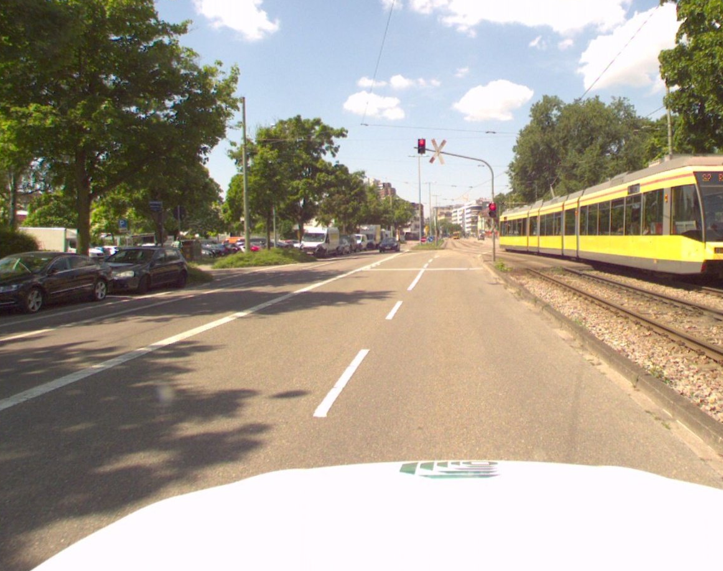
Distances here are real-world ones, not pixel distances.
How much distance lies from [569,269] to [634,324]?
14216mm

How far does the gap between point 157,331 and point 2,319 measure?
20.3ft

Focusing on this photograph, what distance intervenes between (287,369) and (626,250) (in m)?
14.9

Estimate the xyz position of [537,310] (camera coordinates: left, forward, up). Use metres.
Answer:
(-3.74, 12.41, -0.50)

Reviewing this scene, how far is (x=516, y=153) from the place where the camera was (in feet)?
239

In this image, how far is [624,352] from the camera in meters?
7.55

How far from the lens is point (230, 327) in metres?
10.7

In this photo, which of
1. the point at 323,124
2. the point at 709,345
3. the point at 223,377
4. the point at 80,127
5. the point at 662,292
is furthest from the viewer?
the point at 323,124

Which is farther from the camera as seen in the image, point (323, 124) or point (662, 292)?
point (323, 124)

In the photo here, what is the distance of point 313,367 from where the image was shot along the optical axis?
23.7 feet

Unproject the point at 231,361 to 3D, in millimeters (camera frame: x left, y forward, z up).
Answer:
(1543, 7797, -891)

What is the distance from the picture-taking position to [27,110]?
1932 centimetres

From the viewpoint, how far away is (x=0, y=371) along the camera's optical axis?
789 centimetres

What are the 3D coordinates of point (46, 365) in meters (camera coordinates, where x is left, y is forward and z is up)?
(3.84, 8.20, -0.94)

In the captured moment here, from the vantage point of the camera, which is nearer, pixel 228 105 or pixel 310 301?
pixel 310 301

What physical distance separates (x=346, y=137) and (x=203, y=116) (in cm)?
3142

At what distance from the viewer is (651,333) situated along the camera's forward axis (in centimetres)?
895

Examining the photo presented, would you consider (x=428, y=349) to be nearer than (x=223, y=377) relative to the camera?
No

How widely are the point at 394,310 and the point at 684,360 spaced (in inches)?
252

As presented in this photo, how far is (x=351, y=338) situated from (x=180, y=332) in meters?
2.91

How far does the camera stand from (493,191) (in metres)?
30.1

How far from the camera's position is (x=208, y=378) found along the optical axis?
6873 millimetres

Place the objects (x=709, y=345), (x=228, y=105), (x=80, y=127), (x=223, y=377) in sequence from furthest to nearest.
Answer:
(x=228, y=105) → (x=80, y=127) → (x=709, y=345) → (x=223, y=377)
